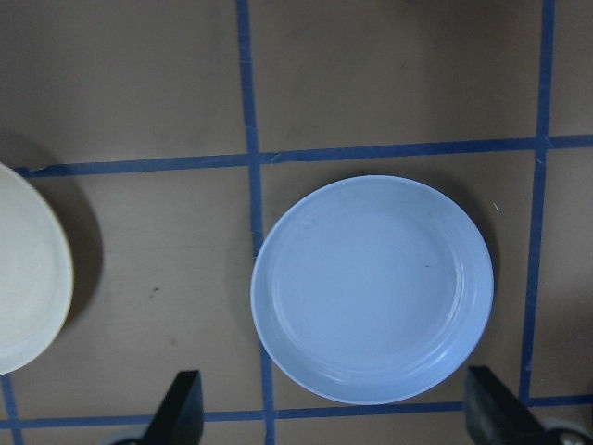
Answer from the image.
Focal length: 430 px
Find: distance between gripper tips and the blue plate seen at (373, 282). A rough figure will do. approx 19 cm
